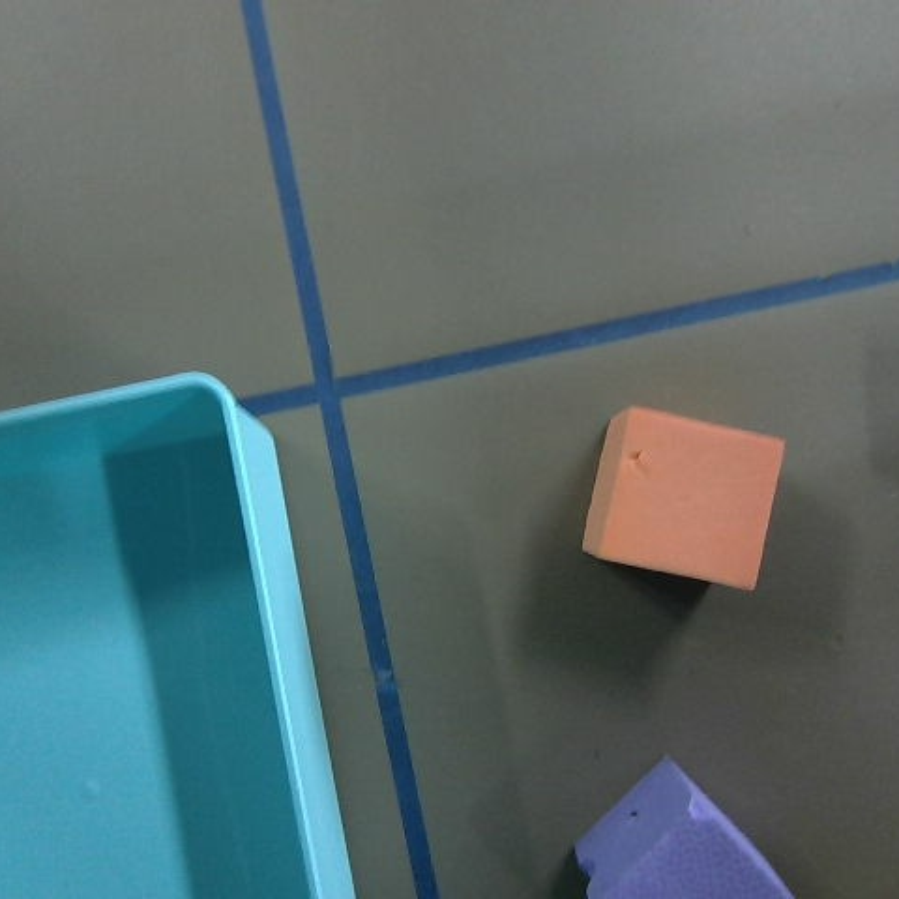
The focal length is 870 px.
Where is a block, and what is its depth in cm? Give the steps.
Position in the image: (686, 486)
Edge pixels: (667, 572), (699, 422)
Span in the image = sqrt((699 - 667)^2 + (572 - 422)^2) = 153 px
Physical span: about 6.1 cm
Distance = focal length * physical span / span in the image = 870 * 6.1 / 153 = 34.7 cm
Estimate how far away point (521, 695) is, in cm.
40.2
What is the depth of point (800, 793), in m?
0.397
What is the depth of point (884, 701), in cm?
39.7
